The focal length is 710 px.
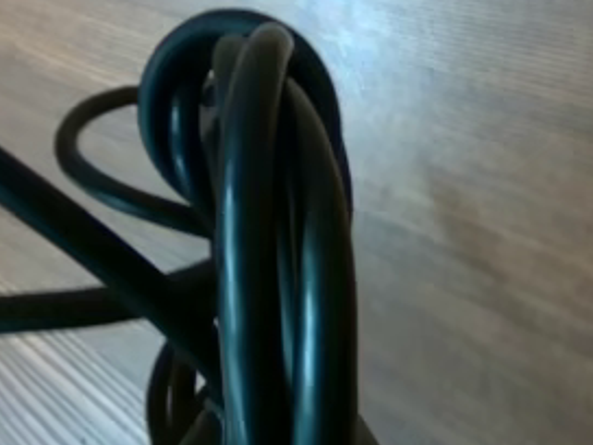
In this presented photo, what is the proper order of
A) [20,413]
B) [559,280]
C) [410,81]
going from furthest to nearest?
[20,413], [410,81], [559,280]

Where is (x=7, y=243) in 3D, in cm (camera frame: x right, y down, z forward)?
(-16.5, 1.2, 40.1)

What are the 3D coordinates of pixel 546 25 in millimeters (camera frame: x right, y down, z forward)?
(87, -69, 244)

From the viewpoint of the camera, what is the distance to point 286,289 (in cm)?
7.2

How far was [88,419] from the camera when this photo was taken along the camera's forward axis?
356 millimetres

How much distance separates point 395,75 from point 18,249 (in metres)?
0.241

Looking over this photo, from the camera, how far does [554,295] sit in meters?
0.238

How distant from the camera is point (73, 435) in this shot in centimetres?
36.1

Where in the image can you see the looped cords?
[284, 230]

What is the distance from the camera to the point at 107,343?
1.152 feet

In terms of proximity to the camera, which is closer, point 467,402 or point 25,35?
point 467,402

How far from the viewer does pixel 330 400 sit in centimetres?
6.9

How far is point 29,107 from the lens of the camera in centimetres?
39.9

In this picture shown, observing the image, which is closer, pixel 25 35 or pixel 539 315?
pixel 539 315

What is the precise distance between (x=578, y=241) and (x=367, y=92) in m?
0.098

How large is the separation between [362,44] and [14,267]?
0.238 metres

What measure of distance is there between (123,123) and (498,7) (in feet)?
0.638

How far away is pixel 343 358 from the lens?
70mm
